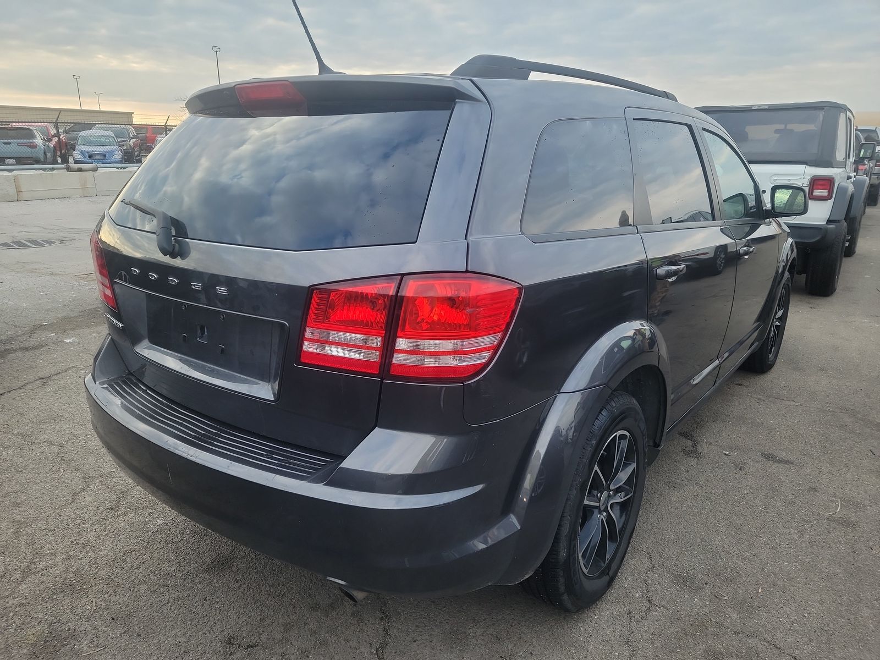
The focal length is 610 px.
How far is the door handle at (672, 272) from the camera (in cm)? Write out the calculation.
Endpoints: (654, 274), (686, 271)
Physical size ≈ 9.9 cm
Size in the image = √((686 − 654)² + (274 − 271)²) = 32 px
Distance = focal length × physical size / size in the image = 610 × 9.9 / 32 = 188.7 cm
